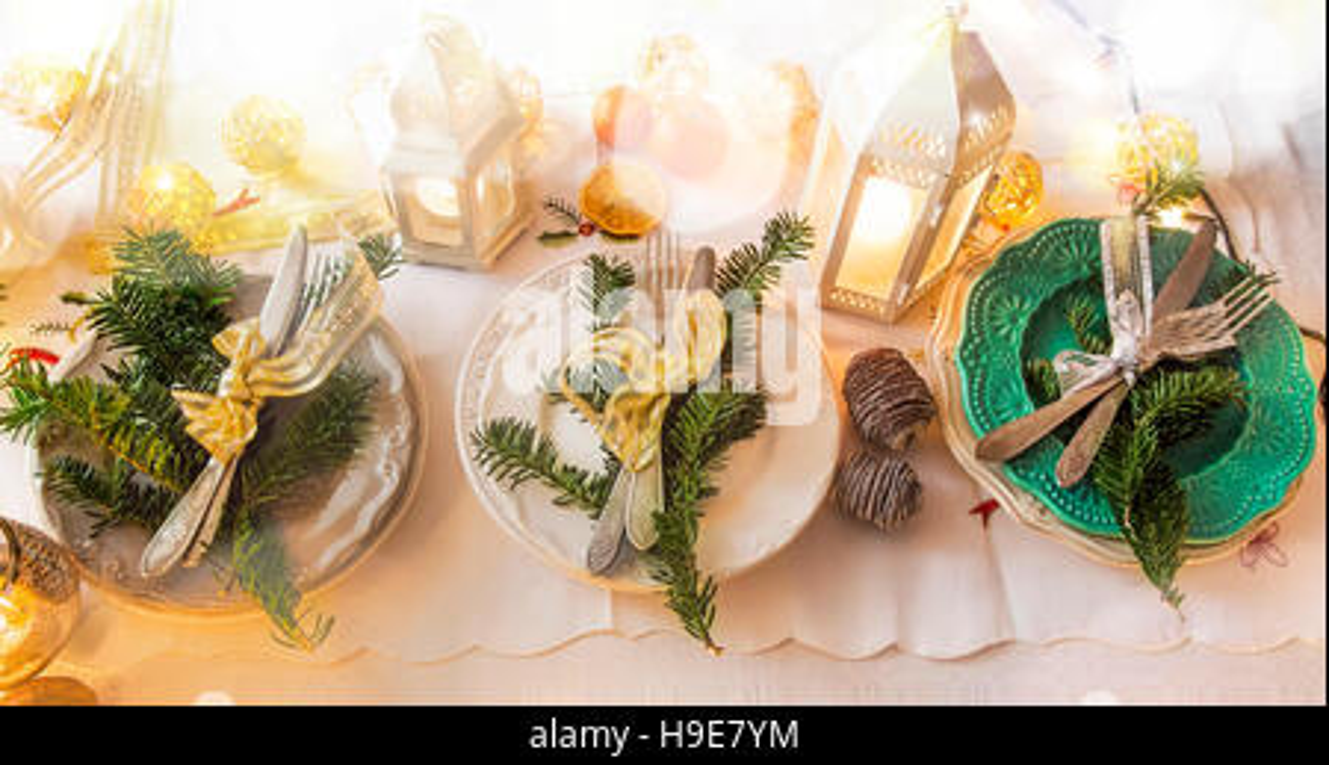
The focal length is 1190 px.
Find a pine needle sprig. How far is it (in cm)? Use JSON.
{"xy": [1144, 444], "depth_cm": 78.2}
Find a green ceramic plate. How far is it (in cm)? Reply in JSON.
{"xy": [1044, 332], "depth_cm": 87.2}
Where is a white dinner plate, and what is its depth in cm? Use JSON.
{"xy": [745, 479], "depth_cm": 81.2}
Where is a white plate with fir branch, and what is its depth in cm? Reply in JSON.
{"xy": [704, 435], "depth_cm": 79.1}
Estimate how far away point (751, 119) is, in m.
0.98
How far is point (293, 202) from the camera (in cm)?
94.3
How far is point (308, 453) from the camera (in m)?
0.78
